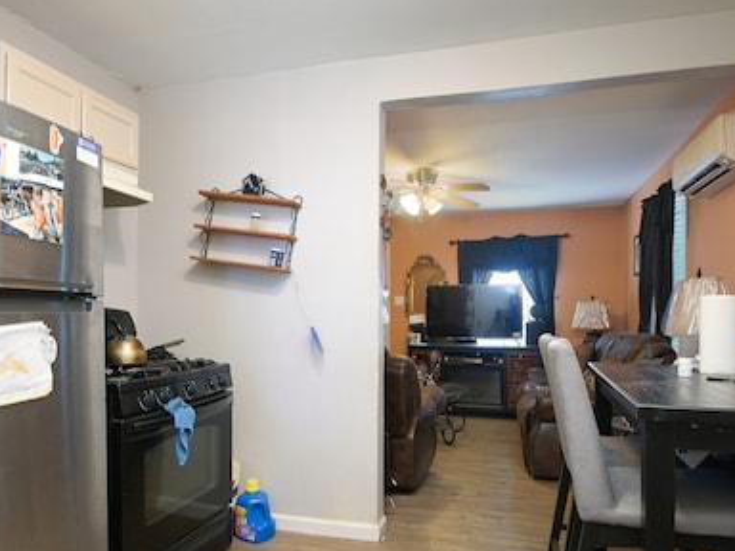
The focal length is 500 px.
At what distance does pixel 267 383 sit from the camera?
8.39ft

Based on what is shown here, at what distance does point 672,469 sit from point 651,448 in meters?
0.07

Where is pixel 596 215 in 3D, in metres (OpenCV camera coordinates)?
(2.72, -0.70, 6.08)

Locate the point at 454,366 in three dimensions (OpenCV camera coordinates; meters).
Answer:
(0.99, 1.06, 5.66)

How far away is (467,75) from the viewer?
7.94ft

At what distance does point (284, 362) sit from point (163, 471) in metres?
0.83

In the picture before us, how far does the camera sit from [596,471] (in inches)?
51.7

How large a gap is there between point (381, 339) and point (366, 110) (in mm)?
1147

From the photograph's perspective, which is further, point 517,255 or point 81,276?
point 517,255

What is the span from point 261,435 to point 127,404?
38.5 inches

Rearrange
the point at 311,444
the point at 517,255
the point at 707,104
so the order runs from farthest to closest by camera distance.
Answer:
the point at 517,255 > the point at 707,104 > the point at 311,444

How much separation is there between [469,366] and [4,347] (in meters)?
4.94

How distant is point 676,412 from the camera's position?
1.17m

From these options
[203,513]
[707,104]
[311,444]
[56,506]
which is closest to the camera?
[56,506]

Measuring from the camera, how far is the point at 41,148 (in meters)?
1.37

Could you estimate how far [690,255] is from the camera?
149 inches

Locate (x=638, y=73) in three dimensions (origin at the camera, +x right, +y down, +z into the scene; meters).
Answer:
(1.16, -0.86, 2.24)

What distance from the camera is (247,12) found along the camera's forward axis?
213 centimetres

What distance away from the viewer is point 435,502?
2891mm

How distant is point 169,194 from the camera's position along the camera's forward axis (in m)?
2.74

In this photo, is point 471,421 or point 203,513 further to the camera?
point 471,421

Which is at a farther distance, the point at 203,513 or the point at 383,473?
the point at 383,473

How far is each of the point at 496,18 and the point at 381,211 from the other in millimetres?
971
